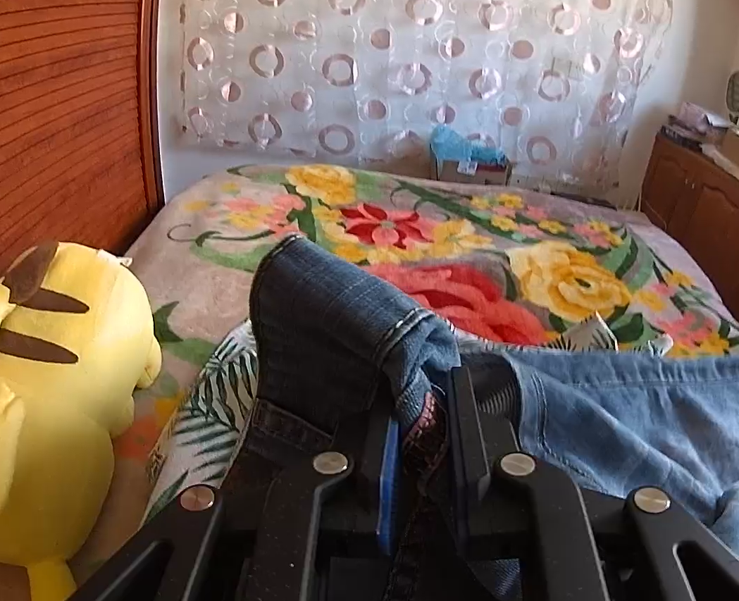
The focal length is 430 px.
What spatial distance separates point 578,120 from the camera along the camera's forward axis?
168.0cm

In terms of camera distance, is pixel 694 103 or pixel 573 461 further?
pixel 694 103

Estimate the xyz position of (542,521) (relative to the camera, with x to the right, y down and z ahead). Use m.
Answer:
(0.027, 0.037, 0.060)

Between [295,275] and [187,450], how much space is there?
0.523ft

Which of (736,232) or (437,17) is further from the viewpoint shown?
(437,17)

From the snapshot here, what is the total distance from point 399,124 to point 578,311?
131.0cm

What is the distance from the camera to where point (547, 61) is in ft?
5.141

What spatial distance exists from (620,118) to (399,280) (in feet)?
5.184

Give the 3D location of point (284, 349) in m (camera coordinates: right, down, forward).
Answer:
(-0.025, 0.014, 0.127)

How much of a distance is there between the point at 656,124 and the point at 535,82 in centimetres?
68.5

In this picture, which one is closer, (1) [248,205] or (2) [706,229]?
(1) [248,205]

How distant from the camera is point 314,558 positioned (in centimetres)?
5.9

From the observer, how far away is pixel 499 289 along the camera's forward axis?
2.759 ft

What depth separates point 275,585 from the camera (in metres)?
0.053

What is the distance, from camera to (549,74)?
1598 mm

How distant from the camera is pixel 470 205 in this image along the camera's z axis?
1.147 meters

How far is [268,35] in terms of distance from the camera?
156.6 centimetres

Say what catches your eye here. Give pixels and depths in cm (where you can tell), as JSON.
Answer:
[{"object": "floral blanket", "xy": [437, 239], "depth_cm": 97.8}, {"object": "sheer curtain", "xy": [408, 13], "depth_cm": 150.4}, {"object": "slatted wooden wardrobe", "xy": [14, 48]}, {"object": "pants", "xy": [338, 337], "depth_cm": 11.1}]
